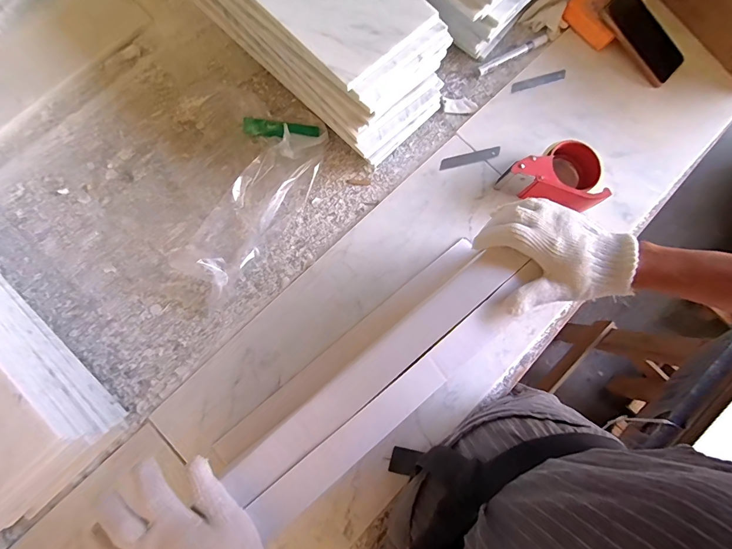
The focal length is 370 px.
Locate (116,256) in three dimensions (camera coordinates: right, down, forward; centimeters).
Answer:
(-36.8, -2.6, 55.0)

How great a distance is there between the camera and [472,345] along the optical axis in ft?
1.73

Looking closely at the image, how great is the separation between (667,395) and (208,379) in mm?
876

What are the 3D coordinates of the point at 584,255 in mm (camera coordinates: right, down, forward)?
(209, -18, 357)

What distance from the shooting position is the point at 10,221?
55.4 cm

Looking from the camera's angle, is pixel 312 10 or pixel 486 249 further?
pixel 312 10

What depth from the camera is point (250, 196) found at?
564 millimetres

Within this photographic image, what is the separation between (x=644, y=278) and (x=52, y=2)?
0.96m

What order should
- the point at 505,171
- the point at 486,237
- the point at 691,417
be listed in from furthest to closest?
the point at 691,417 > the point at 505,171 > the point at 486,237

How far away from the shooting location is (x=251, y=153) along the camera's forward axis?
0.58m

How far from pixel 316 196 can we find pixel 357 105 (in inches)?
6.15

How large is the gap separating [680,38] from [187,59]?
2.739ft

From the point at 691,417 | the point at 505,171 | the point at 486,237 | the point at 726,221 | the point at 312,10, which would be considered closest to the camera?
the point at 486,237

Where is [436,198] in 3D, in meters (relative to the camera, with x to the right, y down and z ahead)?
(0.109, -0.117, 0.573)

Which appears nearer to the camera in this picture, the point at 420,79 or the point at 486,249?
the point at 486,249

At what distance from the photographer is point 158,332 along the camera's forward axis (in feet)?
1.74

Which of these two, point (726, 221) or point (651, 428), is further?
point (726, 221)

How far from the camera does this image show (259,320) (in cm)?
53.3

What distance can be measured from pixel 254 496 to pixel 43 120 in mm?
658

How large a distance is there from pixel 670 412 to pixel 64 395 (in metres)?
0.96

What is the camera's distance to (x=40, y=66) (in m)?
0.61

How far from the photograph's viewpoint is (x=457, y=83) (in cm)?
62.7

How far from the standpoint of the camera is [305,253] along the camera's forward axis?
55.8 centimetres
